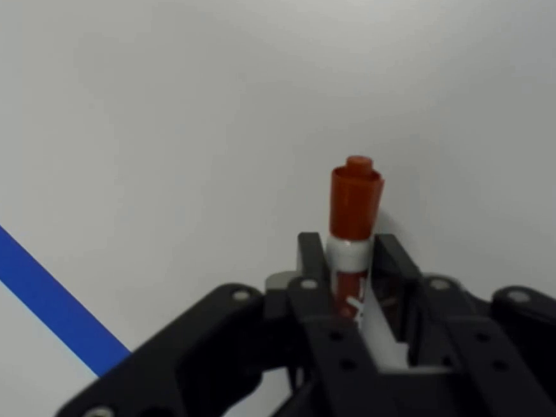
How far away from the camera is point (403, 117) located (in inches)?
7.58

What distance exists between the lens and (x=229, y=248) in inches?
8.43

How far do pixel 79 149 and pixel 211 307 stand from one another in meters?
0.14

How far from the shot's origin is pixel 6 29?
22.1 cm

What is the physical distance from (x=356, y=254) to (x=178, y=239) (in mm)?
90

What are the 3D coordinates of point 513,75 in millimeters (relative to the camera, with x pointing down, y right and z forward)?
(-51, 90, 183)

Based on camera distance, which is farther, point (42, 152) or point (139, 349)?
point (42, 152)

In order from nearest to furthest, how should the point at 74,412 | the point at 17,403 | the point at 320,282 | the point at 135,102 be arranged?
1. the point at 74,412
2. the point at 320,282
3. the point at 135,102
4. the point at 17,403

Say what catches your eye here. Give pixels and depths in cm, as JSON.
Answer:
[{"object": "marker", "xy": [351, 223], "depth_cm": 16.4}]

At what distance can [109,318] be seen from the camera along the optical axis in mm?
231

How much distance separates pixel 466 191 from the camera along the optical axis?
192 millimetres

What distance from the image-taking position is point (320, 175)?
202 mm

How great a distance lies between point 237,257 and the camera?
0.21 m

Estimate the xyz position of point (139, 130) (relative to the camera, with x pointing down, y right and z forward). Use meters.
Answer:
(-0.036, -0.064, 0.215)

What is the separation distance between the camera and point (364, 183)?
15.8cm

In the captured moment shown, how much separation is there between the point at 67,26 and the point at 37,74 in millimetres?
28

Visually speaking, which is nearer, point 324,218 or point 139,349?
point 139,349

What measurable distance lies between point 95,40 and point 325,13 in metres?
0.10
